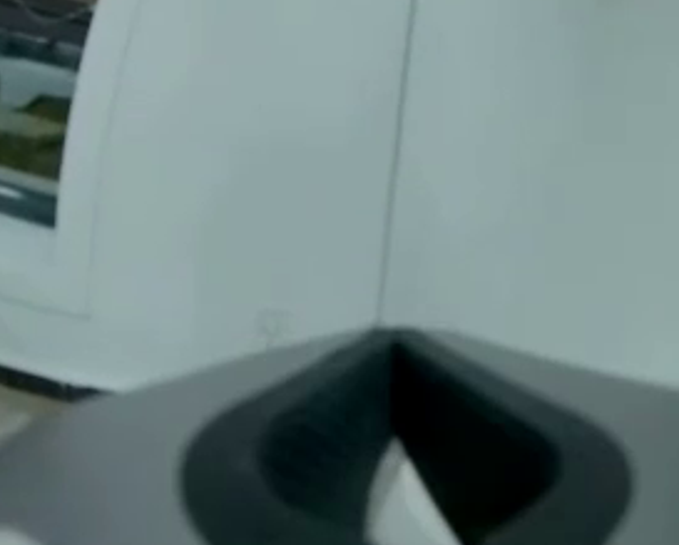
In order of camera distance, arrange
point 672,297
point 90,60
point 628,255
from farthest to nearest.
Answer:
point 628,255, point 672,297, point 90,60

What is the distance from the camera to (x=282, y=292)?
1097 millimetres

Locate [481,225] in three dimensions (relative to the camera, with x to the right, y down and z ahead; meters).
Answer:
(0.473, -0.142, 1.202)

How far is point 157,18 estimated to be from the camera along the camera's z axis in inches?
26.77

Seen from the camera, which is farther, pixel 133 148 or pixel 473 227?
pixel 473 227

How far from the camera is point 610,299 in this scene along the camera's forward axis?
3.385 ft

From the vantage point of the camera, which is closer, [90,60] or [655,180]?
[90,60]

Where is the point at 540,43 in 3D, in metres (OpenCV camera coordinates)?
(0.666, -0.718, 0.952)

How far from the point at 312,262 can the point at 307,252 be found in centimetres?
3.5

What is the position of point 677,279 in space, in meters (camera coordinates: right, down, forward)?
(0.914, 0.091, 0.824)

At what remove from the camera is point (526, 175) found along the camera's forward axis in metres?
1.169

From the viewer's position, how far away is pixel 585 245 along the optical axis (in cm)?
111.7

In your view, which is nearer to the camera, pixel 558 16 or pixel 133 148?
pixel 133 148

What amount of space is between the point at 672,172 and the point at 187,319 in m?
1.440

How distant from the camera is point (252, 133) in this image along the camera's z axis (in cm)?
86.6

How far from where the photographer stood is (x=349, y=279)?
3.748 feet

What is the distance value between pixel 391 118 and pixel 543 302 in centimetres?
88.1

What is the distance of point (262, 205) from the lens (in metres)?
0.960

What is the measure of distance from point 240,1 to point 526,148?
3.288ft

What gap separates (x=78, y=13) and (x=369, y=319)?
124.1 cm

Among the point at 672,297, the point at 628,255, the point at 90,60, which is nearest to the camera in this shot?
the point at 90,60

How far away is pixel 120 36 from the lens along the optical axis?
676 mm

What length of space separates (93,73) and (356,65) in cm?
64.3
